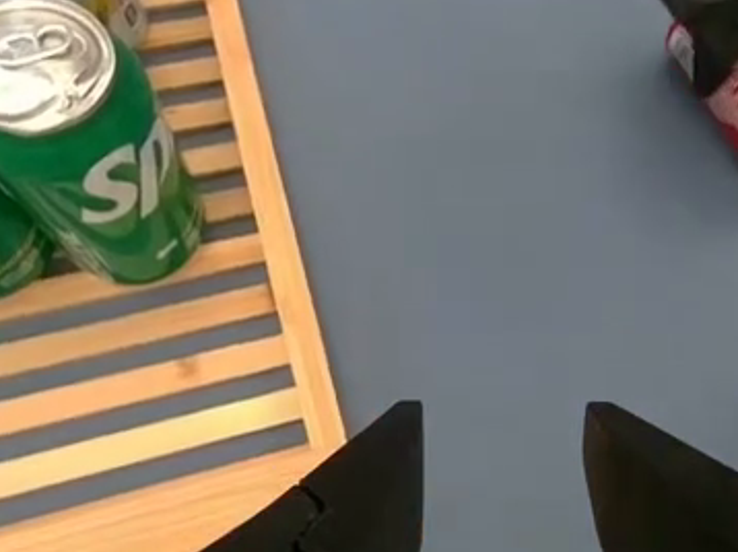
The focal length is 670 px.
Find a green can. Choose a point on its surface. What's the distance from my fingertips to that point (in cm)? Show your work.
Where the fingertips would meet: at (505, 430), depth ≈ 11.0 cm
Green can: at (46, 91), depth ≈ 20.9 cm
Ahead = object depth − fingertip depth = 20.9 − 11.0 = 9.9 cm
Right of the fingertips ≈ -13.6 cm
Down from the fingertips ≈ -9.0 cm
Straight-line distance = √(ahead² + right² + down²) = √(9.9² + (-13.6)² + (-9.0)²) = 19.1 cm
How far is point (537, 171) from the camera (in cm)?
37.3
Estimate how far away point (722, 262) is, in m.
0.369
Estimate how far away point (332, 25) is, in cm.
38.5
